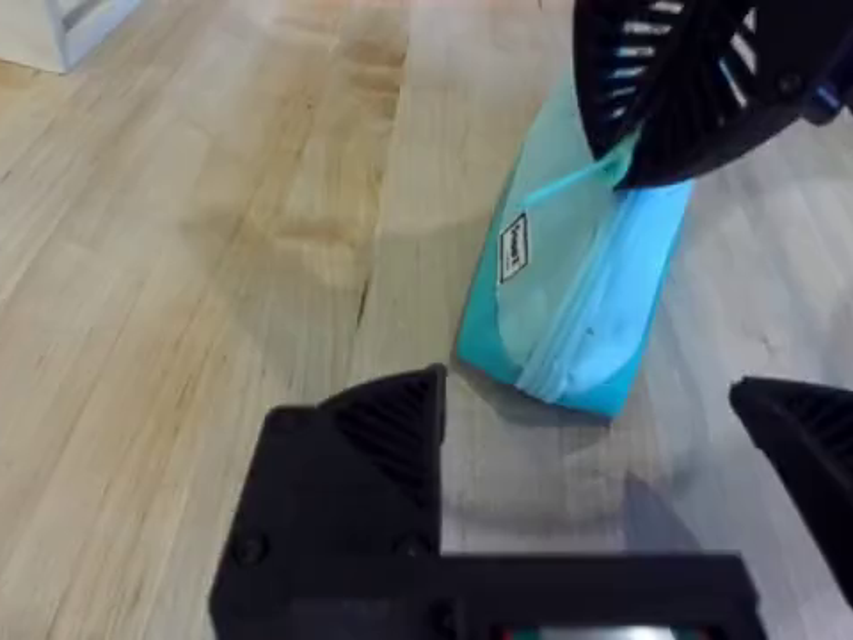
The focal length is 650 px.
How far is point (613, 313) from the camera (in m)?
0.238
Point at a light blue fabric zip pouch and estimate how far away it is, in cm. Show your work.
Location: (581, 240)
Opposite edges: (533, 395), (608, 154)
Size in the image = sqrt((608 - 533)^2 + (395 - 154)^2) = 252 px
Actual size: about 9.5 cm
Distance = focal length * actual size / size in the image = 650 * 9.5 / 252 = 24.5 cm
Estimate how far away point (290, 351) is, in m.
0.270
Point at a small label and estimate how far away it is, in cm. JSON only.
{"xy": [514, 237], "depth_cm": 27.7}
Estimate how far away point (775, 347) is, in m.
0.338
